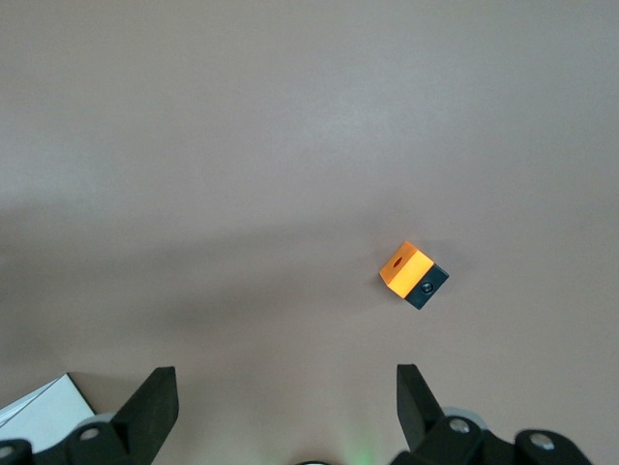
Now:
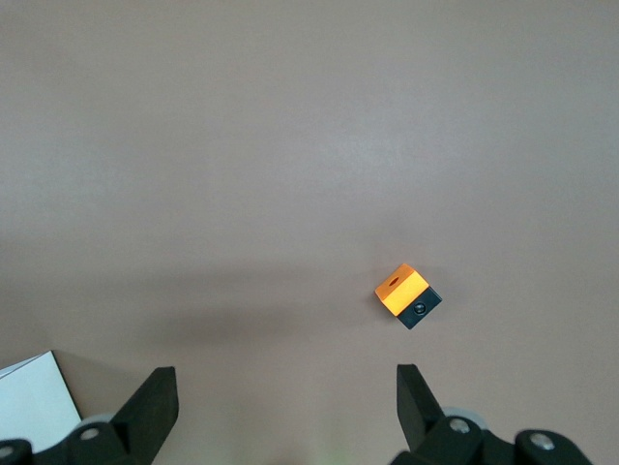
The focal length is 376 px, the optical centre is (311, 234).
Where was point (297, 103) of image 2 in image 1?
[272, 88]
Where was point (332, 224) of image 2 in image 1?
[326, 211]
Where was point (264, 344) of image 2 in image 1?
[275, 339]
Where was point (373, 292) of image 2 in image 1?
[378, 274]
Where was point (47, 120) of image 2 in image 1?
[15, 144]
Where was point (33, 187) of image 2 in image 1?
[15, 215]
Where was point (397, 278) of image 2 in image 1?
[401, 258]
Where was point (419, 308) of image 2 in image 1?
[426, 287]
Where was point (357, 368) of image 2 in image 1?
[371, 351]
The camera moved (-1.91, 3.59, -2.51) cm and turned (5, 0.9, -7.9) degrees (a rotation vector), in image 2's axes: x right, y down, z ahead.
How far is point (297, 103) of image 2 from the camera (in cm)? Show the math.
Same point in image 1: (272, 88)
Lens distortion: small
Corrected for the turn = (272, 88) rotated by (-5, -0.9, 7.9) degrees = (285, 120)
Disparity in y = 120 - 103 = 17 px
Pixels from centre = 120 - 234 = -114 px
Depth = (focal length × move down - pixels from centre × move ahead) / disparity = (376 × 3.59 - (-114) × (-2.51)) / 17 = (1349.84 - 286.14) / 17 = 1063.7 / 17 = 62.6 cm
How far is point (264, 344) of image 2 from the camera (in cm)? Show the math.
Same point in image 1: (275, 339)
Lens distortion: small
Corrected for the turn = (275, 339) rotated by (-5, -0.9, 7.9) degrees = (251, 369)
Disparity in y = 369 - 344 = 25 px
Pixels from centre = 369 - 234 = 135 px
Depth = (focal length × move down - pixels from centre × move ahead) / disparity = (376 × 3.59 - 135 × (-2.51)) / 25 = (1349.84 - (-338.85)) / 25 = 1688.69 / 25 = 67.5 cm
